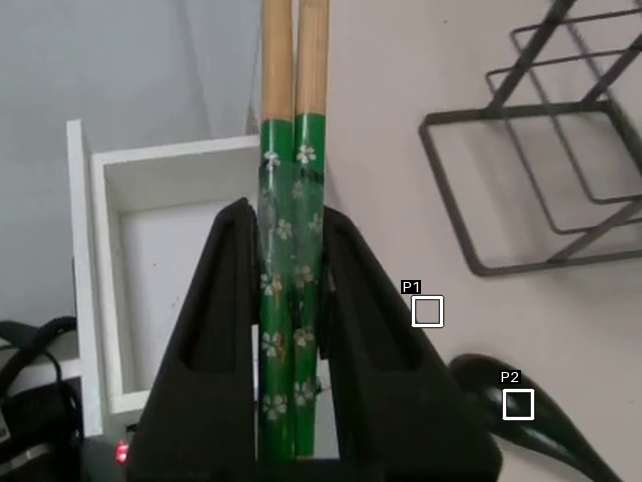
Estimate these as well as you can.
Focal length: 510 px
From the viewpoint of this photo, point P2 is 27.3 cm away.
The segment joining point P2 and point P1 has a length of 6.6 cm.
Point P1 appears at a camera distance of 30.7 cm.
